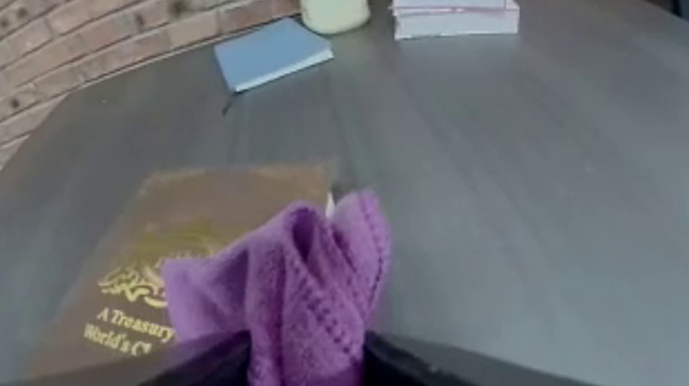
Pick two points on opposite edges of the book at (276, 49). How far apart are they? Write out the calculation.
True size ~ 15.2 cm
Edges: (221, 71), (314, 35)
Apparent size = sqrt((314 - 221)**2 + (71 - 35)**2) = 100 px
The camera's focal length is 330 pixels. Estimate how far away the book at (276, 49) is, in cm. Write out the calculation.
Distance from the camera = focal length * true size / apparent size = 330 * 15.2 / 100 = 50.2 cm
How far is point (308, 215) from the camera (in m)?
0.106
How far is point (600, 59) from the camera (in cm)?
31.2
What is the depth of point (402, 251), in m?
0.205
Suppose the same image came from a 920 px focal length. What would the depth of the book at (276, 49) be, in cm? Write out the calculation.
Distance from the camera = focal length * true size / apparent size = 920 * 15.2 / 100 = 139.8 cm
